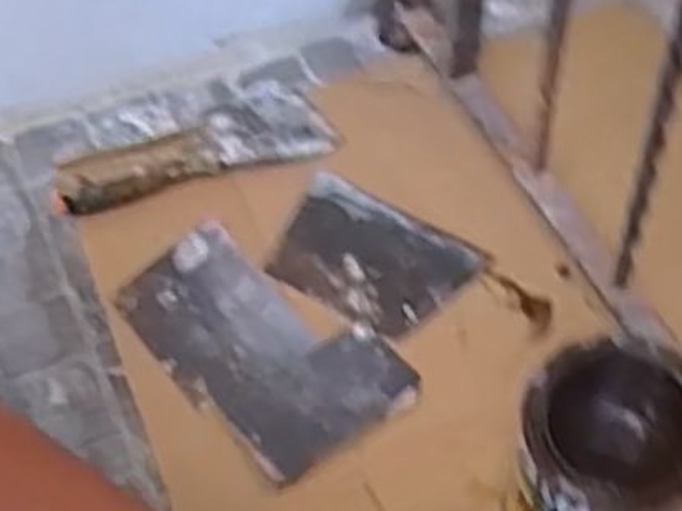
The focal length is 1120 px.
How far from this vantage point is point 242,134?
907mm

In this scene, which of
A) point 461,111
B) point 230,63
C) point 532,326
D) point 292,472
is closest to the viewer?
point 292,472

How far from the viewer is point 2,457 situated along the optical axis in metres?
0.375

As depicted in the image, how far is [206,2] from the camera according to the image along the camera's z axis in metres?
0.929

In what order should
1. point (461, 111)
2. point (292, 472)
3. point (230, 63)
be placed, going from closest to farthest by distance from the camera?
point (292, 472), point (461, 111), point (230, 63)

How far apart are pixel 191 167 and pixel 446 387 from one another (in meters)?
0.268

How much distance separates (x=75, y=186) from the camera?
2.779 feet

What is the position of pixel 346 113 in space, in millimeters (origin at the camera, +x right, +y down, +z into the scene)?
(5, -115, 911)

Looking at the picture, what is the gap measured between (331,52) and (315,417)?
0.396m

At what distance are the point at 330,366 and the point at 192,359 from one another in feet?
0.306

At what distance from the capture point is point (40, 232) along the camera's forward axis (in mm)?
853

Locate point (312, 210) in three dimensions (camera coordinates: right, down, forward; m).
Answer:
(-0.021, -0.034, 0.856)

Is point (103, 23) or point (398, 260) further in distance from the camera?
point (103, 23)

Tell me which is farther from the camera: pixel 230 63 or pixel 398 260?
pixel 230 63

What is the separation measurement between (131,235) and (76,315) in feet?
0.234

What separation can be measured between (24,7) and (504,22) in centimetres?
40.9

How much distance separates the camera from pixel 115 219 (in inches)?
33.51

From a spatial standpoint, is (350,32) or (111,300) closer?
(111,300)

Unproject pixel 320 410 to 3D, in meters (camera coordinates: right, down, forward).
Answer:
(-0.013, 0.102, 0.741)

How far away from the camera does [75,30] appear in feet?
2.965

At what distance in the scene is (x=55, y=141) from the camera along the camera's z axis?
0.929m

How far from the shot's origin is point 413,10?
936 millimetres

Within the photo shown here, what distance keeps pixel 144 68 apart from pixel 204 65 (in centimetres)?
5.0
